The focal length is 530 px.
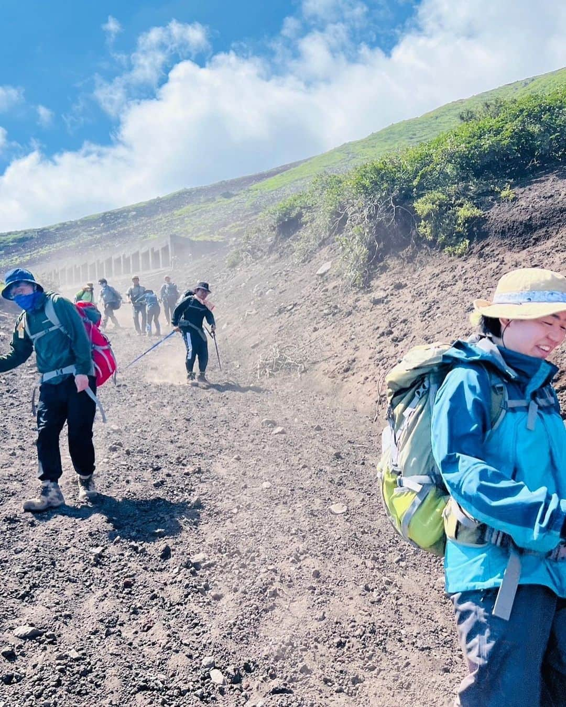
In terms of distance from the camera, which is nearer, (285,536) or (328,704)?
(328,704)

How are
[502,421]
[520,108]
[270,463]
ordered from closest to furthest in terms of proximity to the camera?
1. [502,421]
2. [270,463]
3. [520,108]

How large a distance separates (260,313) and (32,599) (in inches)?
446

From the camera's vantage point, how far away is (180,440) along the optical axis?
21.3ft

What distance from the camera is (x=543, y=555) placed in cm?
168

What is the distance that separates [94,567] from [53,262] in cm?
4911

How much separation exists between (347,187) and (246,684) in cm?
1195

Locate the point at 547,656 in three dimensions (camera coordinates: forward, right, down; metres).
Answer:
(1.75, 0.87, 1.00)

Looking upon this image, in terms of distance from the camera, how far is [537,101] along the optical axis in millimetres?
9555

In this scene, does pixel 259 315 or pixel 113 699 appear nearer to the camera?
pixel 113 699

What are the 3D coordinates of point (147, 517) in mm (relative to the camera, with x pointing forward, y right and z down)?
(4449, -1139, 1371)

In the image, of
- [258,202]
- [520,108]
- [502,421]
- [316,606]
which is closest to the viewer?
[502,421]

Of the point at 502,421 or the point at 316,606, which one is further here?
the point at 316,606

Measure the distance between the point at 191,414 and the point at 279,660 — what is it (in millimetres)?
5169

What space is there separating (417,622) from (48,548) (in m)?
2.58

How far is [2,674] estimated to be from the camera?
8.35 ft

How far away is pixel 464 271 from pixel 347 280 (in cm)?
323

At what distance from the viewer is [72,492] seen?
4879mm

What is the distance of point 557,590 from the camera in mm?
1685

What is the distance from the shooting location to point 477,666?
1696 millimetres

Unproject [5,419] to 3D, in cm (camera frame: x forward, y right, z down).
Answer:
(720, -376, 89)

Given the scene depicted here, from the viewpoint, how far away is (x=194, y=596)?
3.33m

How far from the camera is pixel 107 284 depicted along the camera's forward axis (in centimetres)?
1725
